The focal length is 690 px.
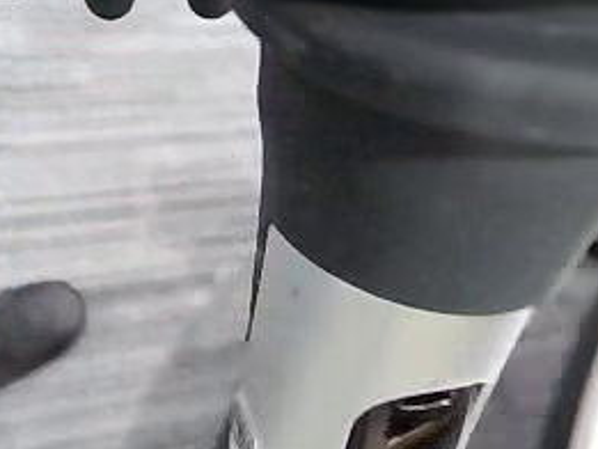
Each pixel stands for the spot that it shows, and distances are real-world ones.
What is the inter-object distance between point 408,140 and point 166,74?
0.603 meters

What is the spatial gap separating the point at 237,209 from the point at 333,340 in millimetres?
567

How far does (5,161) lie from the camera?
0.557 meters

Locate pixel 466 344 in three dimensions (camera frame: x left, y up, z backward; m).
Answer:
(-0.017, -0.012, -0.076)

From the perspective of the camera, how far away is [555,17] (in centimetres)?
5.7

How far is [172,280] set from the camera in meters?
0.601

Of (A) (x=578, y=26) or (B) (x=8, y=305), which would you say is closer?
(A) (x=578, y=26)

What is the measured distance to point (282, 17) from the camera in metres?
0.061

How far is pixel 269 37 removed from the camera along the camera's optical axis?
0.064m

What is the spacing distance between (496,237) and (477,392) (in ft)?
0.082

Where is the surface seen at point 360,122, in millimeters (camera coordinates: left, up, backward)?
(-5, 9, -63)

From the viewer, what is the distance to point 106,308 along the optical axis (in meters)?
0.573

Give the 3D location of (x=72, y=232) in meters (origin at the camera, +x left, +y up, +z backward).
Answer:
(0.192, -0.007, -0.571)

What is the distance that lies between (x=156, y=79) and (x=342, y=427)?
0.585 metres

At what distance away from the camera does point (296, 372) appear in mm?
81

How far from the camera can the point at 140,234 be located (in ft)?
1.956

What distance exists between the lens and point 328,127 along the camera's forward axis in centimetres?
6.5

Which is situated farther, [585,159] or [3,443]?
[3,443]

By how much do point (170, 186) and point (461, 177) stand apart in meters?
0.568

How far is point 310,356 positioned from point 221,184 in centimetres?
56.6

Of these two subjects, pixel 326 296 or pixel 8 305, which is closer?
pixel 326 296
